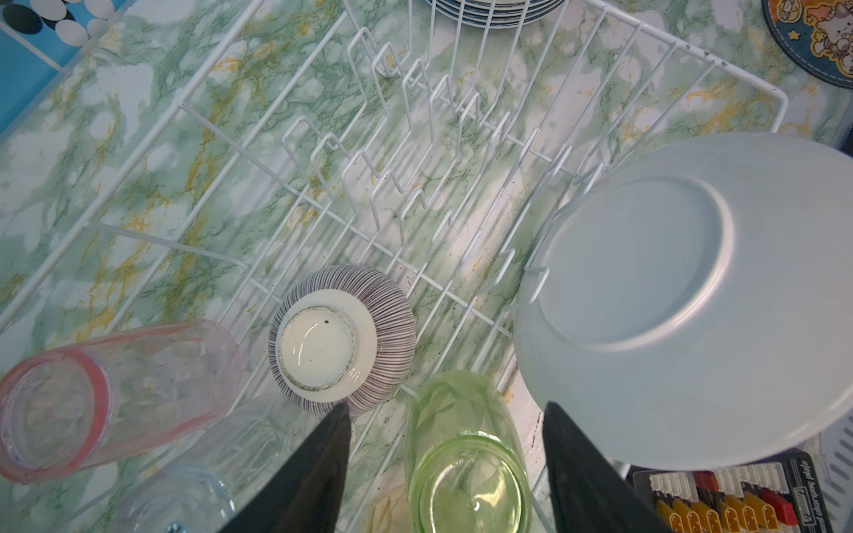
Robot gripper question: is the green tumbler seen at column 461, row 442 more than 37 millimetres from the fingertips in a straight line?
Yes.

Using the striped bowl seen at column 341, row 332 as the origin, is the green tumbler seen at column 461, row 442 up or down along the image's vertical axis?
down

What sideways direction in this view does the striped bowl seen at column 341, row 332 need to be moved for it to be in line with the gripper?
right

